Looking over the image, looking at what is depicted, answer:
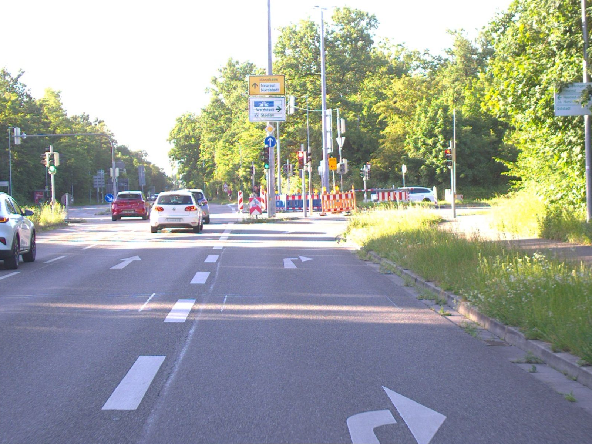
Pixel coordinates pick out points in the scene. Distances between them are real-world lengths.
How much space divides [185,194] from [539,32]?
17.2 m

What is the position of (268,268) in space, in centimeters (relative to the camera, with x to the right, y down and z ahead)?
(-55, 91, 2483)

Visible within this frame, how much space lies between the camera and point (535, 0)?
33.4 metres

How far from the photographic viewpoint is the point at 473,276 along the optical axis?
17306 millimetres

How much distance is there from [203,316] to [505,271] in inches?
150

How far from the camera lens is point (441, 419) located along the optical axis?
8.79 m

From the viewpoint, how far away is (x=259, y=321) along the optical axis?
1525cm

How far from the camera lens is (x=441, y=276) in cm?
1992

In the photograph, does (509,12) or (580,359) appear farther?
(509,12)

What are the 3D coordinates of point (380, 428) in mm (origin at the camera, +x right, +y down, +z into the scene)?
(561, 1356, 8383)

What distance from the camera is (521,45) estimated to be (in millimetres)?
32799

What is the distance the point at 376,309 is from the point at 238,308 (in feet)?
6.01

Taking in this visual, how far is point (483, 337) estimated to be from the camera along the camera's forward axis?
44.0ft

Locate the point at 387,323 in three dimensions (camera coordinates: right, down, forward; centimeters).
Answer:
(108, 119, 1493)

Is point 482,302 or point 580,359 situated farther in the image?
point 482,302

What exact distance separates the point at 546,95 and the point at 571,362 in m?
22.6

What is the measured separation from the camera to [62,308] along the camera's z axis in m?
16.7

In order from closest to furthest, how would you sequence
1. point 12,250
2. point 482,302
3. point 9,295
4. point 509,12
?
point 482,302 < point 9,295 < point 12,250 < point 509,12

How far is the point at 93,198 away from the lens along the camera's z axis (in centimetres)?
6157

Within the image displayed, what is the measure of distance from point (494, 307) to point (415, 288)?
5.74 m

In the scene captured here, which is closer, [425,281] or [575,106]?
[425,281]

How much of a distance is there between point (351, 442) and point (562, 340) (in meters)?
4.30

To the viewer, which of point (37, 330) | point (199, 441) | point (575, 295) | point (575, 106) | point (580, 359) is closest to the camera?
point (199, 441)
